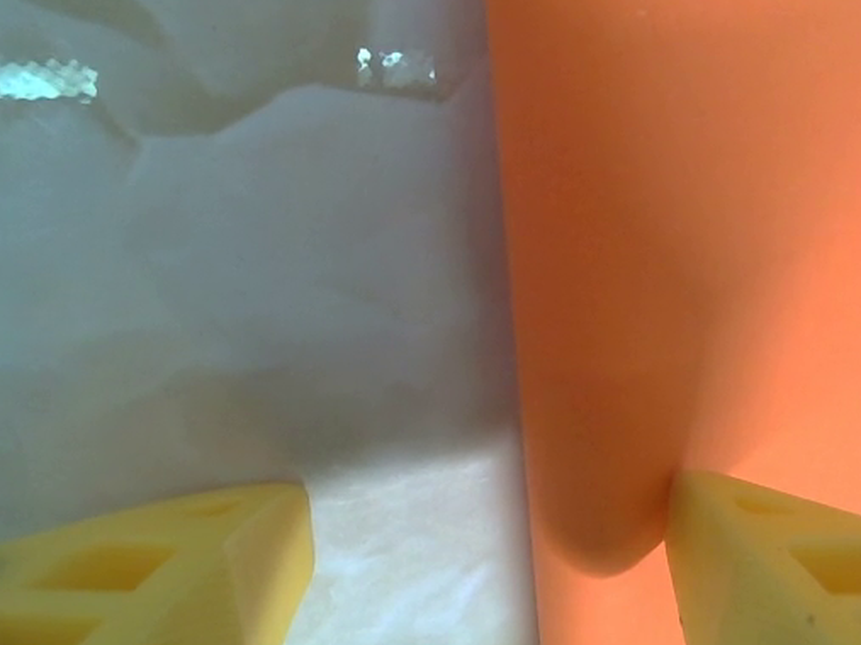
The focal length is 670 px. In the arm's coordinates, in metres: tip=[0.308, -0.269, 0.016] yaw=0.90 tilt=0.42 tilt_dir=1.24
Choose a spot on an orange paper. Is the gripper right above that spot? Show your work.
Orange paper: at (739, 33)
Going straight down, the gripper lands at: (471, 479)
Gap right in the picture ≈ 0.032 m
Gap up in the picture ≈ 0.062 m
Picture right, in the arm's axes = (cos(yaw), sin(yaw)) = (cos(0.90), sin(0.90)) = (0.622, 0.783)
Picture up, in the arm's axes = (-sin(yaw), cos(yaw)) = (-0.783, 0.622)
Move = gap right × picture right + gap up × picture up = 0.032 × (0.622, 0.783) + 0.062 × (-0.783, 0.622) = (-0.029, 0.064) m
Goal = tip + move = (0.308, -0.269) + (-0.029, 0.064) = (0.279, -0.205) m
Length of the move = √((-0.029)² + 0.064²) = 0.070 m
Lined up (within 0.02 m)? 0.070 ≥ 0.02, so no
